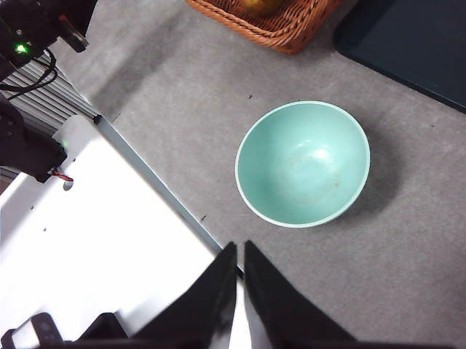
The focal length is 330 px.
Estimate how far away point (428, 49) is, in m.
0.330
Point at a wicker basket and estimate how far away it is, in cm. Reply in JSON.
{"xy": [290, 28], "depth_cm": 33.4}
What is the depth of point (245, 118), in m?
0.392
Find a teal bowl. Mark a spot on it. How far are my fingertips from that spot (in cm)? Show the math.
Where the fingertips would meet: pixel (241, 252), depth ≈ 12.3 cm
Teal bowl: pixel (303, 158), depth ≈ 34.3 cm
Forward = object depth - fingertip depth = 34.3 - 12.3 = 22.0 cm
Right of the fingertips ≈ 6.6 cm
Down from the fingertips ≈ -4.6 cm
Straight-line distance = sqrt(forward^2 + right^2 + down^2) = sqrt(22.0^2 + 6.6^2 + (-4.6)^2) = 23.4 cm
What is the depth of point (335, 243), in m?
0.307
